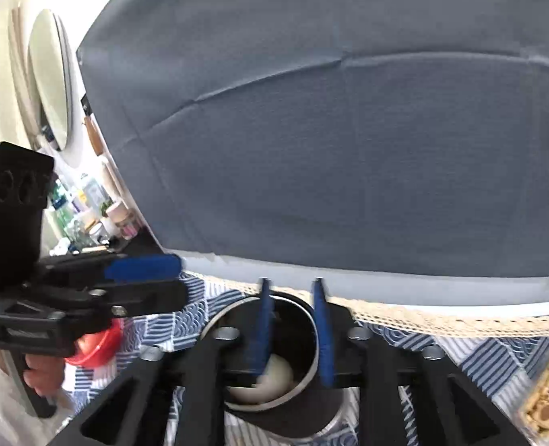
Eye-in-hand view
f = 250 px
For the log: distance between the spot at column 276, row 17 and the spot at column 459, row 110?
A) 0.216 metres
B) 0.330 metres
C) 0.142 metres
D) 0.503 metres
A
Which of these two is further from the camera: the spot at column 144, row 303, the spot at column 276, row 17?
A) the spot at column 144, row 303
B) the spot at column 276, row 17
B
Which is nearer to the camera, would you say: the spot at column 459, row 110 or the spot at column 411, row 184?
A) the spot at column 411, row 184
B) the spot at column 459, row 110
B
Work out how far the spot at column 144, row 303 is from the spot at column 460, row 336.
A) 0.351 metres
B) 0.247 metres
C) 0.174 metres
A
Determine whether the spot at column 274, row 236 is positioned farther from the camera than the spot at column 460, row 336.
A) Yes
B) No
A
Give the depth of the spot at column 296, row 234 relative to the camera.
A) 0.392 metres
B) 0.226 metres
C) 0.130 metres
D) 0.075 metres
A
